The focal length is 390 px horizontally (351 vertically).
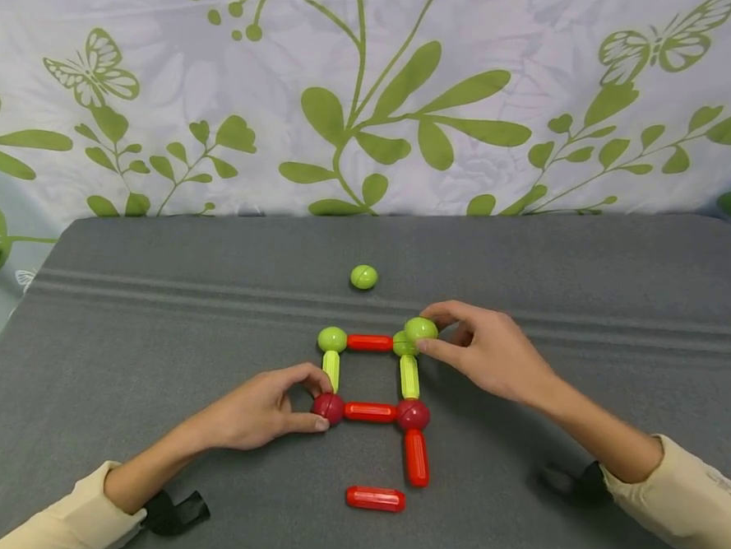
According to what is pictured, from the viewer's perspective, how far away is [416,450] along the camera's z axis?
1.234 feet

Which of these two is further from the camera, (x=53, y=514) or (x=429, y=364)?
(x=429, y=364)

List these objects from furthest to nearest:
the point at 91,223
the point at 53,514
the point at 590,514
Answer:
the point at 91,223 → the point at 590,514 → the point at 53,514

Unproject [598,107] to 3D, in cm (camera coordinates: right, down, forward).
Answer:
(26.6, -21.5, 49.2)

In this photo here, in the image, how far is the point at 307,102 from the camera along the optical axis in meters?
0.45

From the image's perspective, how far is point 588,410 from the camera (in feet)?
1.07

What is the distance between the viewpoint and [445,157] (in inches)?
20.89

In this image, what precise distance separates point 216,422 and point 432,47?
1.501 feet

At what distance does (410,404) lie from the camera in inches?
16.00

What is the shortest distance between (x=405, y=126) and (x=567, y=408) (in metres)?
0.37

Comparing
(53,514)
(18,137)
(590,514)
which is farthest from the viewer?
(18,137)

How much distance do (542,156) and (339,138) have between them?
26.4 centimetres

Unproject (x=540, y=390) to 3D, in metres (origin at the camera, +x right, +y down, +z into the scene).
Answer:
(0.138, 0.103, 0.336)

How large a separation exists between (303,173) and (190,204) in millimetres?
198

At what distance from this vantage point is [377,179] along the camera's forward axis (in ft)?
1.84

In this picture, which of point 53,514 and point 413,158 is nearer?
point 53,514

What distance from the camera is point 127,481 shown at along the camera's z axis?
280 millimetres

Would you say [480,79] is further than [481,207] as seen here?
No

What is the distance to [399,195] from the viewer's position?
597mm

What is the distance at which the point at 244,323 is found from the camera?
478 millimetres

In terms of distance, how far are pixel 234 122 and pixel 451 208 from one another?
34.3cm

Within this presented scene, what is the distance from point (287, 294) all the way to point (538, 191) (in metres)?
0.40

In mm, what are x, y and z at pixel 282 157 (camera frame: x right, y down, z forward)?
(-115, -180, 524)
